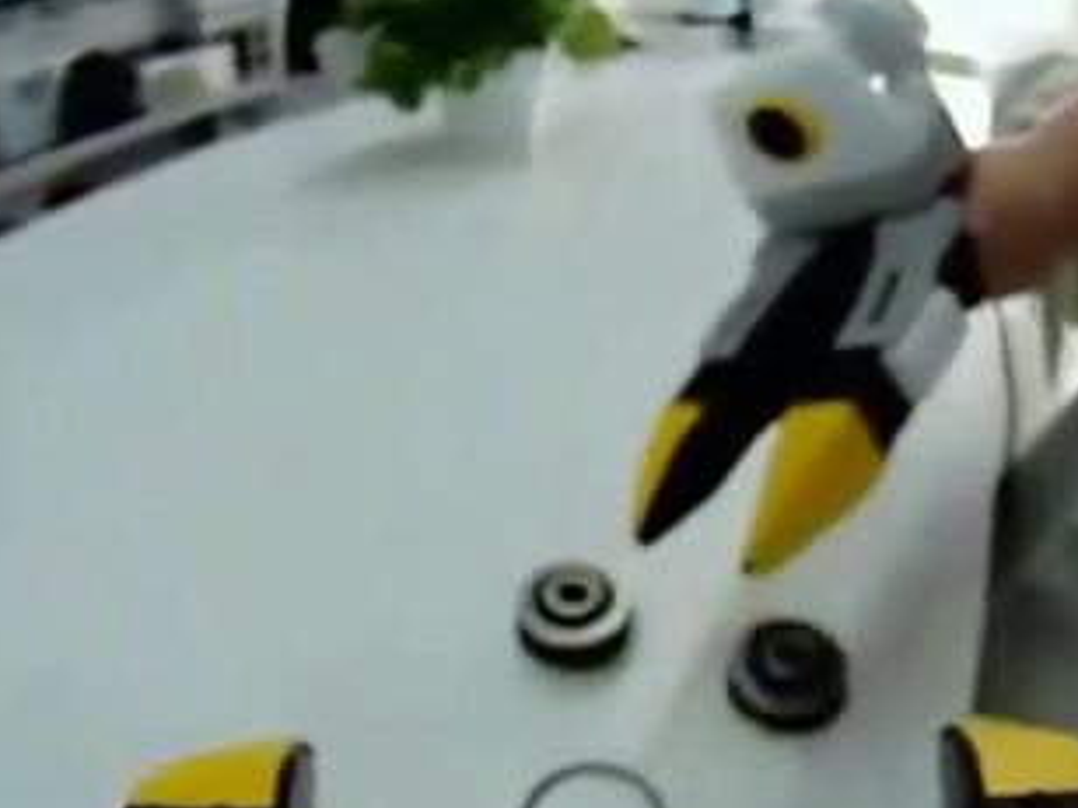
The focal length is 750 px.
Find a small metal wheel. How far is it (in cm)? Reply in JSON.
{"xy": [575, 624], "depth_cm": 25.3}
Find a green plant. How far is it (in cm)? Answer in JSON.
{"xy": [442, 8], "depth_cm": 74.5}
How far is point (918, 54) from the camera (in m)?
0.208
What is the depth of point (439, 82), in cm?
80.2
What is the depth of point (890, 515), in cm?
32.4
